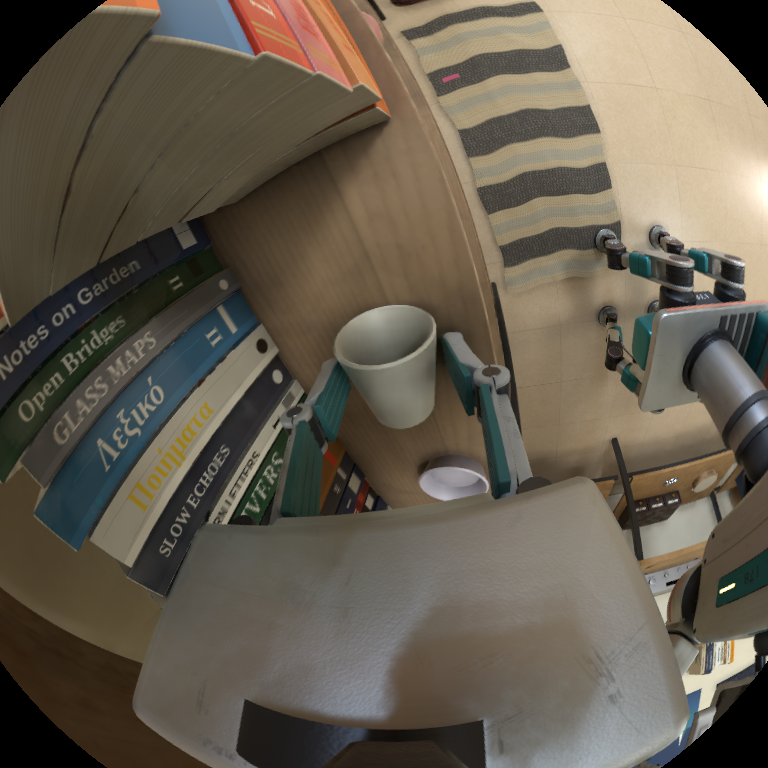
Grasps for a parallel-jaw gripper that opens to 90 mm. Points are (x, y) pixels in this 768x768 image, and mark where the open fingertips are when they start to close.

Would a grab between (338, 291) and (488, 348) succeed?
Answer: No

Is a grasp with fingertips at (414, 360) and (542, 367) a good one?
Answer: No

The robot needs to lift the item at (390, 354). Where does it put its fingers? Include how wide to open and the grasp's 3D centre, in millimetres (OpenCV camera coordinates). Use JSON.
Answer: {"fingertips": [[337, 372], [460, 366]], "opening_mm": 81, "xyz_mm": [7, -9, 176]}

